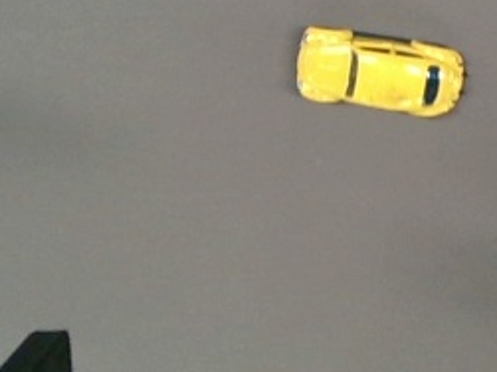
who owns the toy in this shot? Can't tell who owns it from a photo.
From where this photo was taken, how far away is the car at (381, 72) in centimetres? Approximately 46.9 centimetres
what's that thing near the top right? It's a yellow toy car seen from above.
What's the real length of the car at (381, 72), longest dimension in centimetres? Approximately 10.7 centimetres
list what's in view A yellow toy car on a plain grey surface, plus a dark piece at the bottom-left corner that's probably part of the gripper.
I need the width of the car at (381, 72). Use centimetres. Approximately 4.3 centimetres
